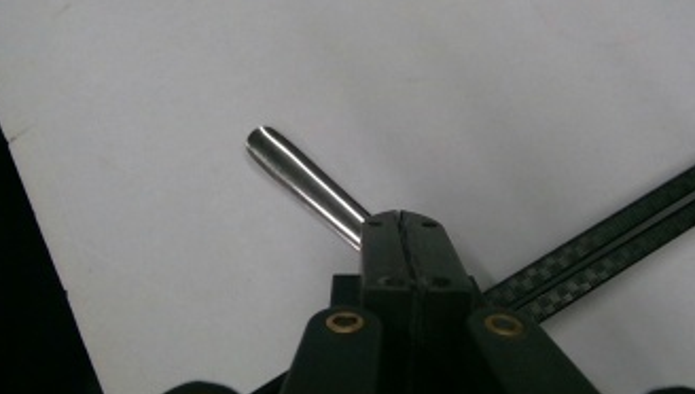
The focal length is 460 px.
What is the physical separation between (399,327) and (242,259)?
55mm

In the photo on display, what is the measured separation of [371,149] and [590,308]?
0.065 metres

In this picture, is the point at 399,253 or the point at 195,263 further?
the point at 195,263

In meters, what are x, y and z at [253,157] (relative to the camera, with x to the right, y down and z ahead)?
(-0.025, -0.010, 0.125)

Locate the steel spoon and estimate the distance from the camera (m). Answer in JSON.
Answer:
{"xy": [312, 187], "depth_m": 0.120}

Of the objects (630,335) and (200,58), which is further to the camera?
(200,58)

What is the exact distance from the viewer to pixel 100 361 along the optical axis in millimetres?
112

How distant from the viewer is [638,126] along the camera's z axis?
117 millimetres

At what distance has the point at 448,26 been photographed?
0.433 feet

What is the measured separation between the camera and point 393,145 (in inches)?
4.80

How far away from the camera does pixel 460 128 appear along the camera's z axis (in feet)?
0.399

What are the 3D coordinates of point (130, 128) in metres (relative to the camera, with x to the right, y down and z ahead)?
(-0.062, -0.020, 0.132)

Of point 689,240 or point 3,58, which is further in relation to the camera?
point 3,58

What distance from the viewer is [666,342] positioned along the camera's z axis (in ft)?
0.330

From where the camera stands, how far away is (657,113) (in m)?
0.118

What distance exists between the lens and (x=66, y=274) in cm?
12.0

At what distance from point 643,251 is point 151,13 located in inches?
5.96
